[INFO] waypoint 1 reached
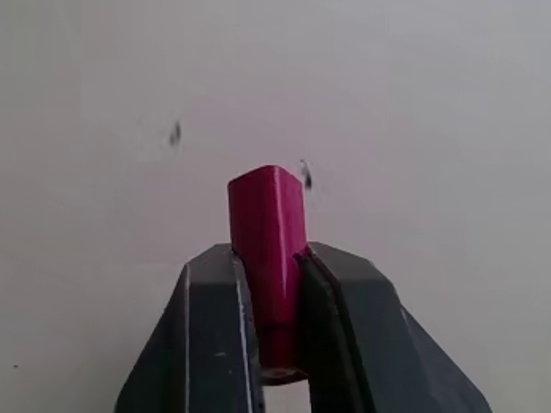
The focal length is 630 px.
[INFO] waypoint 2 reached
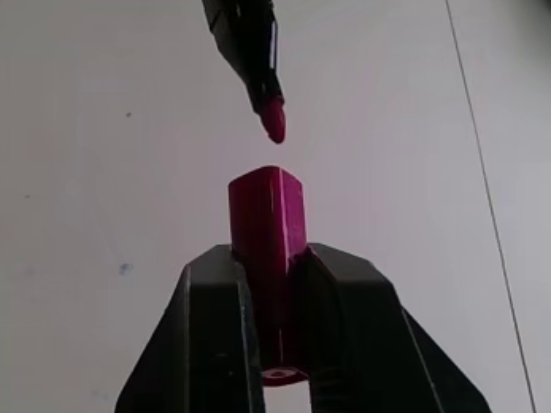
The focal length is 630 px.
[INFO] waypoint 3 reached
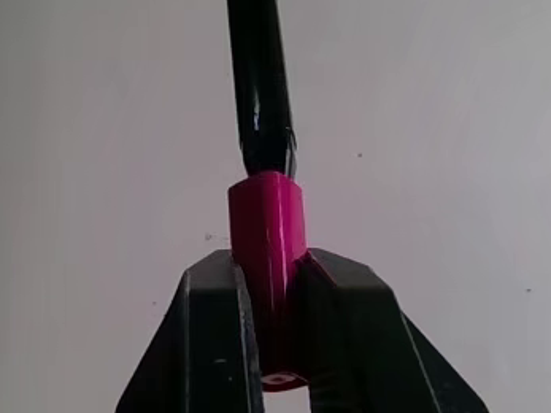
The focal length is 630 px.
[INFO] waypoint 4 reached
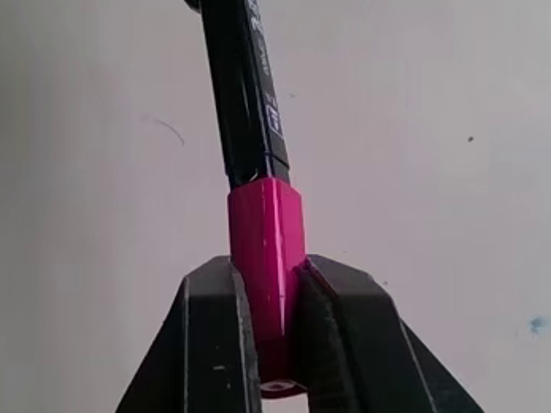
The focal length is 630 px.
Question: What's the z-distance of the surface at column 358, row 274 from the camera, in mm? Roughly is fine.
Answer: 90 millimeters

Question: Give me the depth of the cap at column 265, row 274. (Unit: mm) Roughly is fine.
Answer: 93 millimeters

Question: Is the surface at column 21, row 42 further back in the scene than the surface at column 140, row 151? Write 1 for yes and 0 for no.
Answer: 1

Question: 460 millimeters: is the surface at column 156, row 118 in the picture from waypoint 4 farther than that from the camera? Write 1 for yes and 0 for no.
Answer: 0

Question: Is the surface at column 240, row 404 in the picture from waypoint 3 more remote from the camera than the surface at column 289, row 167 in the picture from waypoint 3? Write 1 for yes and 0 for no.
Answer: 0

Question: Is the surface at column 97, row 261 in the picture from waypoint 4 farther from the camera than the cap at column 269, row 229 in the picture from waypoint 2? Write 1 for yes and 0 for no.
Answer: 1

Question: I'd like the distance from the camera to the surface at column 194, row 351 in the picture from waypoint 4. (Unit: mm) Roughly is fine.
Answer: 68 millimeters

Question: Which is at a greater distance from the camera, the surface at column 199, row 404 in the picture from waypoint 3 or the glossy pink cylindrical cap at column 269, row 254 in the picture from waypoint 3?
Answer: the glossy pink cylindrical cap at column 269, row 254 in the picture from waypoint 3

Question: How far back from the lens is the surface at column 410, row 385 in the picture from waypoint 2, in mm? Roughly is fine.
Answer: 68 millimeters

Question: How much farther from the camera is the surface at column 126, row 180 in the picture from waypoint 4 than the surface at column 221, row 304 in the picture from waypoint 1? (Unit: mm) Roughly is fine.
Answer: 109 millimeters

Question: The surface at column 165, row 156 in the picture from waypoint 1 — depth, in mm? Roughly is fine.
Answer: 136 millimeters

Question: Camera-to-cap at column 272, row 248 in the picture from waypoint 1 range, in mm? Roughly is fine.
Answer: 93 millimeters

